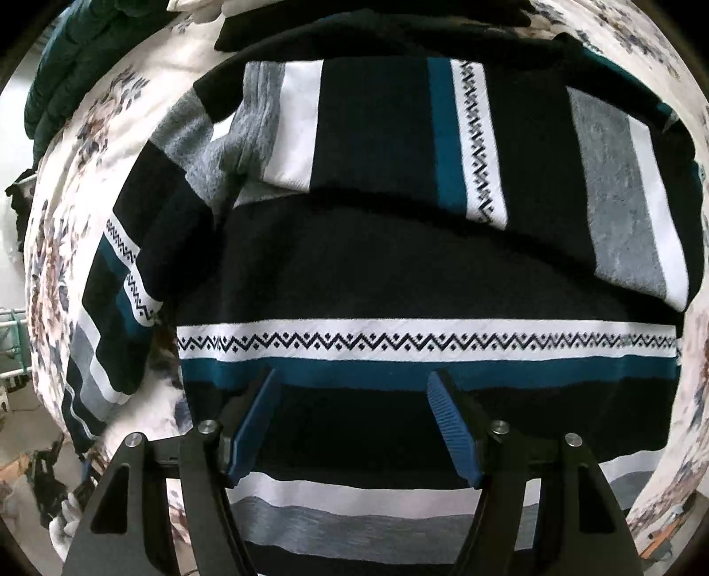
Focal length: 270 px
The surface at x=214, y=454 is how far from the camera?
2.4 inches, roughly.
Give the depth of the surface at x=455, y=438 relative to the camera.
Its depth is about 3.0 inches.
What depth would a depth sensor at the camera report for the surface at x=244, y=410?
It's roughly 3.1 inches from the lens.
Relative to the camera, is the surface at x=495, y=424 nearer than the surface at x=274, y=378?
yes
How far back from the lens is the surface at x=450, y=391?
I'd say 3.6 inches.
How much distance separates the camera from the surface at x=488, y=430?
Close to 2.7 inches.
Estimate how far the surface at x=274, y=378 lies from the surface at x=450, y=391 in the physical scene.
Just about 2.8 inches.
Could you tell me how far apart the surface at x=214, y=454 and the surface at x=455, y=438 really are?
Somewhere around 2.9 inches.
